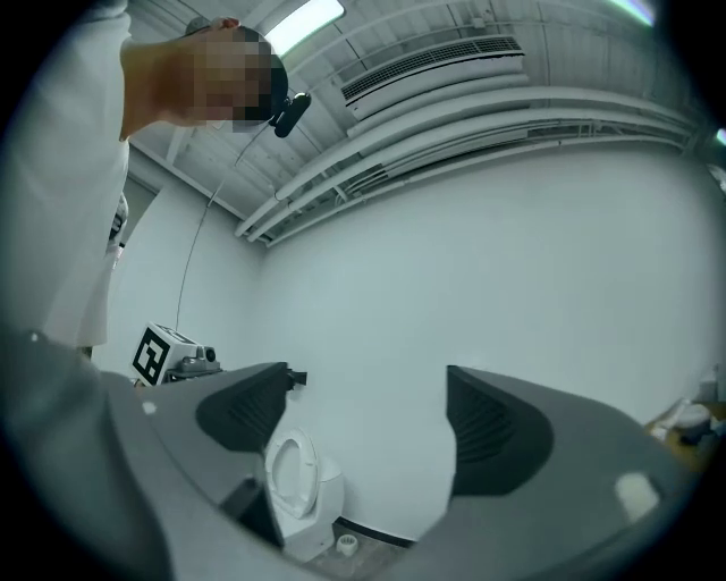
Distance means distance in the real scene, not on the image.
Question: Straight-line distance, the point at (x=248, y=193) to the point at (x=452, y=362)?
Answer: approximately 2.54 m

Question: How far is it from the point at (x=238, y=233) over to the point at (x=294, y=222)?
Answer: approximately 0.74 m

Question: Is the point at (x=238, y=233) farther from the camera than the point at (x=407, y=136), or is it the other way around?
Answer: the point at (x=238, y=233)

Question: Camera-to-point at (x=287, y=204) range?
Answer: approximately 1.55 m

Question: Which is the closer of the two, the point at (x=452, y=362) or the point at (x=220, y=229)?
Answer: the point at (x=452, y=362)

